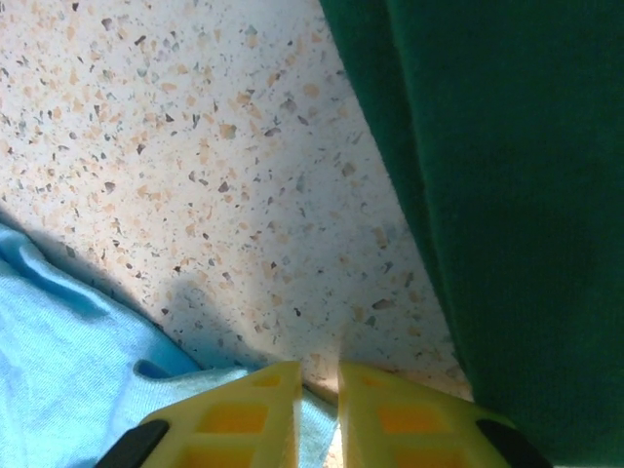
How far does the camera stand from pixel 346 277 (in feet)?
0.281

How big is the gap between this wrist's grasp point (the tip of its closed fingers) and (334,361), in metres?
0.006

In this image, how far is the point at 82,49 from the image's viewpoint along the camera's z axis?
0.095 metres

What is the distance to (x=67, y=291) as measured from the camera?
113mm

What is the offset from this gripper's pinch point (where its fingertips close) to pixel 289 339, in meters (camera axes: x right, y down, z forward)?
(-0.007, -0.009, 0.002)

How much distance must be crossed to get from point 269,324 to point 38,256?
77mm

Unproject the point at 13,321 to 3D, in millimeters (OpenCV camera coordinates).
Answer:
(-95, 26, 120)

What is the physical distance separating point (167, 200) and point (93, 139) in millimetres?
27

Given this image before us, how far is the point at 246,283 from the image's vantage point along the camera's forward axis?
9.5 centimetres

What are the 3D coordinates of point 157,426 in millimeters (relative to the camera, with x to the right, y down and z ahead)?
(-26, 31, 62)

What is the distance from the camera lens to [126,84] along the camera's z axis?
9.3 cm

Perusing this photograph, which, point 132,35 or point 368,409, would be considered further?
point 132,35

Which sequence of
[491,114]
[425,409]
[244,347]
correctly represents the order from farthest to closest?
1. [244,347]
2. [425,409]
3. [491,114]

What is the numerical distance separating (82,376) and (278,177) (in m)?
0.092

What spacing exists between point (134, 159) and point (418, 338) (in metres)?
0.083

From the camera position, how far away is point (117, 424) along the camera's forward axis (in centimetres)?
11.7

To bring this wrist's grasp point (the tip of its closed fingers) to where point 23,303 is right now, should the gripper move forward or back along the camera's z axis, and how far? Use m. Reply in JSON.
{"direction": "forward", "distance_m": 0.023}

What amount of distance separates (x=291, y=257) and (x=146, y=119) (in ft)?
0.163

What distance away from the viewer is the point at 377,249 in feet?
0.268

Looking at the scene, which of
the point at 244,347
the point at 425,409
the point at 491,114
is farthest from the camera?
the point at 244,347

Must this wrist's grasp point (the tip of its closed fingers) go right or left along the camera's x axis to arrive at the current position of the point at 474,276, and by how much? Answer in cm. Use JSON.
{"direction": "right", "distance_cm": 2.2}

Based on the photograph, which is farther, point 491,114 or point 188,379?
point 188,379

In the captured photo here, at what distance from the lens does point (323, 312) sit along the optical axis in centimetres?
9.0

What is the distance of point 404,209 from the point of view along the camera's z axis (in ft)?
0.235

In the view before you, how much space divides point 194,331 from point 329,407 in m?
0.042

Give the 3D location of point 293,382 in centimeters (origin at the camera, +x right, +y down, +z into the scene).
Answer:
(-0.4, 3.0, 7.8)

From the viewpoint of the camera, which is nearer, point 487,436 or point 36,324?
point 487,436
